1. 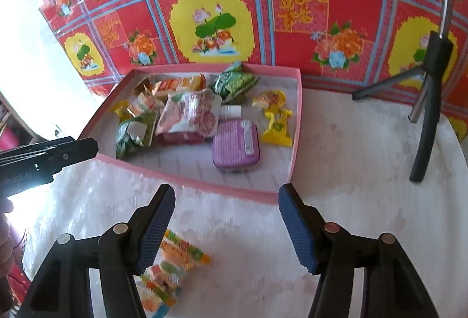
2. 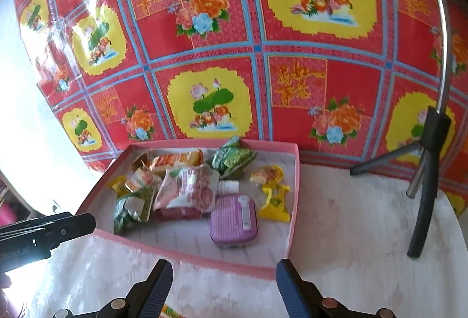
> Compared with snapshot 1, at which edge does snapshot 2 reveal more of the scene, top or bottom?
top
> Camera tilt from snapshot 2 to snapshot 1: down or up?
down
